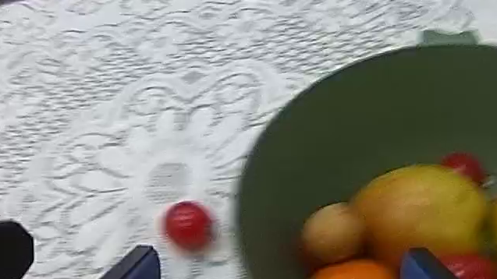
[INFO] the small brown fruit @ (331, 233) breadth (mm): 29
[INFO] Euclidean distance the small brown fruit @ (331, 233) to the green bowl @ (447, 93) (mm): 110
